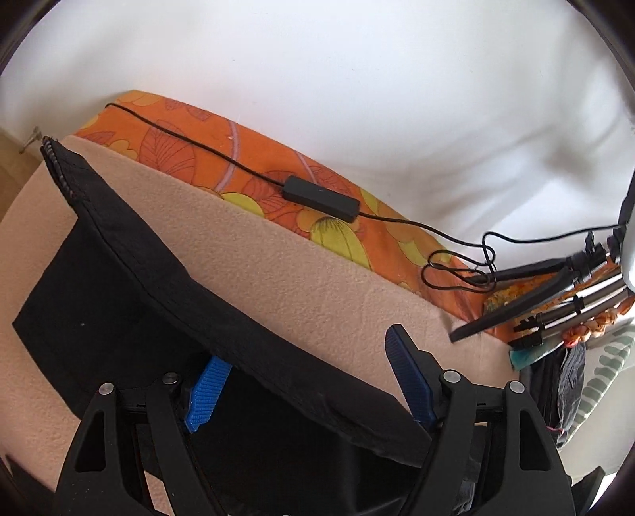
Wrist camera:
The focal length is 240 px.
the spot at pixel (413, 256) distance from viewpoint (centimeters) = 24.9
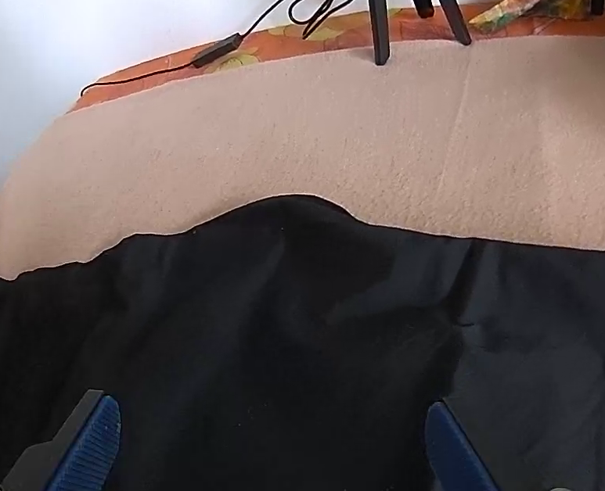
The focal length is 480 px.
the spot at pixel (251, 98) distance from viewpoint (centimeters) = 41.4
